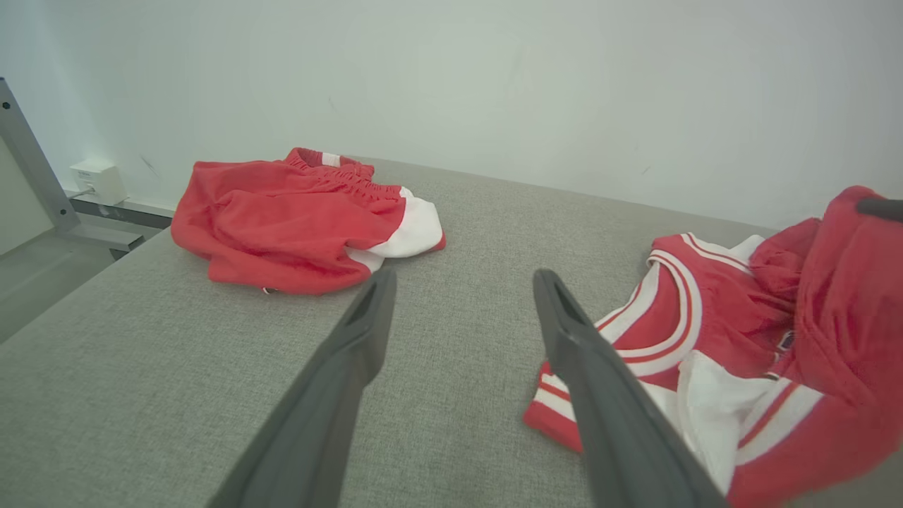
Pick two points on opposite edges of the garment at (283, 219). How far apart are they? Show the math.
True size ≈ 21.0 cm
Edge pixels: (174, 215), (440, 227)
Apparent size = √((440 - 174)² + (227 - 215)²) = 266 px
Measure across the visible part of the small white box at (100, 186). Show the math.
True size ≈ 10.6 cm
Edge pixels: (91, 160), (107, 204)
Apparent size = √((107 - 91)² + (204 - 160)²) = 47 px
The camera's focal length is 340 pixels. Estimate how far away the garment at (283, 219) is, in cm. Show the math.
Depth = focal length · true size / apparent size = 340 · 21.0 / 266 = 26.8 cm
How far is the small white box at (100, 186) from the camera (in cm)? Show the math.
Depth = focal length · true size / apparent size = 340 · 10.6 / 47 = 76.7 cm
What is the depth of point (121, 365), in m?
0.193
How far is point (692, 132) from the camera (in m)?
0.560
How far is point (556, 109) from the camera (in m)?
0.572
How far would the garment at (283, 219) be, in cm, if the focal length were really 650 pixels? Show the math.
Depth = focal length · true size / apparent size = 650 · 21.0 / 266 = 51.3 cm
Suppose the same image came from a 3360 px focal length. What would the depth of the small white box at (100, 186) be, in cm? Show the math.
Depth = focal length · true size / apparent size = 3360 · 10.6 / 47 = 757.8 cm
